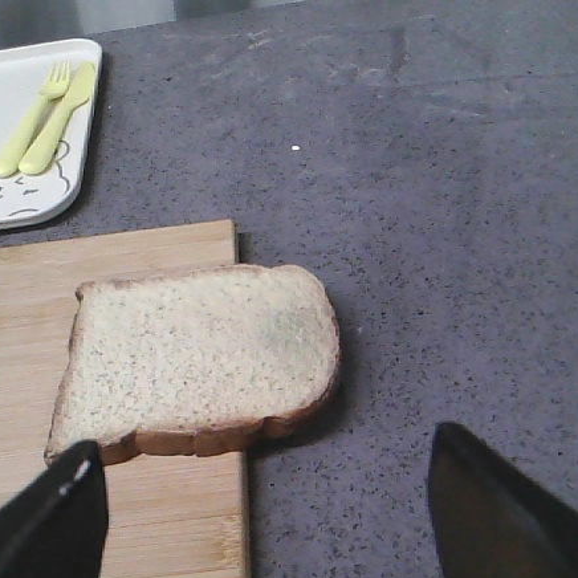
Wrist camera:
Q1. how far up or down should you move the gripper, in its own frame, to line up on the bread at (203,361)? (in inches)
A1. down by 2.7

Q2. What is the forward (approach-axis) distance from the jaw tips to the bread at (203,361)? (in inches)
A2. 7.5

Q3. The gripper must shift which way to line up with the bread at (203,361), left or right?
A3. left

